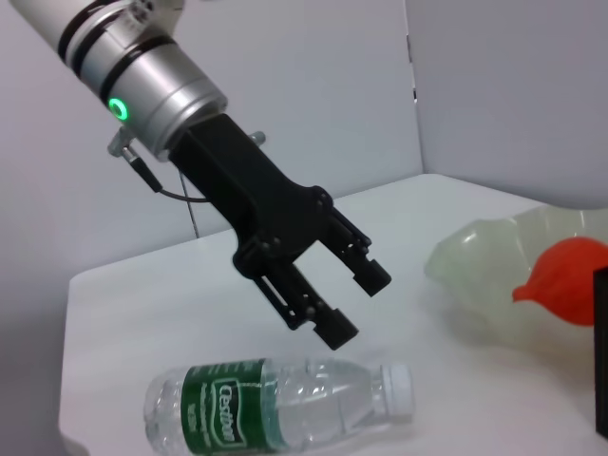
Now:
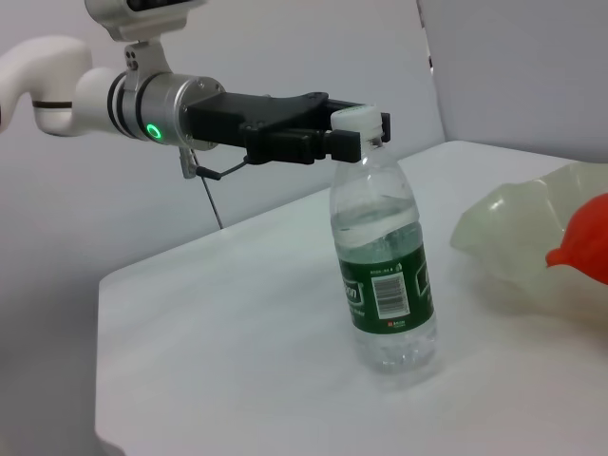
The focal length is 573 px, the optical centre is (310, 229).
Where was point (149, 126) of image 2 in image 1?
moved
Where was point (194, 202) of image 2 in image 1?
[173, 210]
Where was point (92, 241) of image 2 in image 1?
[66, 240]
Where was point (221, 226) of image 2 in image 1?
[198, 234]
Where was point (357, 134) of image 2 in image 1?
moved
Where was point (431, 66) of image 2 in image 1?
[415, 97]
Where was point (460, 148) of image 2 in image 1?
[436, 181]
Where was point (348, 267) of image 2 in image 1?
moved
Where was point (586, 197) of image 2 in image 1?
[554, 238]
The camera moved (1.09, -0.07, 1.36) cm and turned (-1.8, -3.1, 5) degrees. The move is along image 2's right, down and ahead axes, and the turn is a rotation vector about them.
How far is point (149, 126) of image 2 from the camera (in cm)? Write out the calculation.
In image 1: it moved, so can't triangulate
Estimated depth ≈ 44.1 cm
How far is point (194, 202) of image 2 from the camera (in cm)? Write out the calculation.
In image 1: (173, 210)
Lens distortion: small
Without the rotation = (173, 210) rotated by (1.8, 3.1, -5) degrees = (203, 203)
Disparity in x = 203 - 194 = 9 px, too small to triangulate
Estimated depth ≈ 84.8 cm
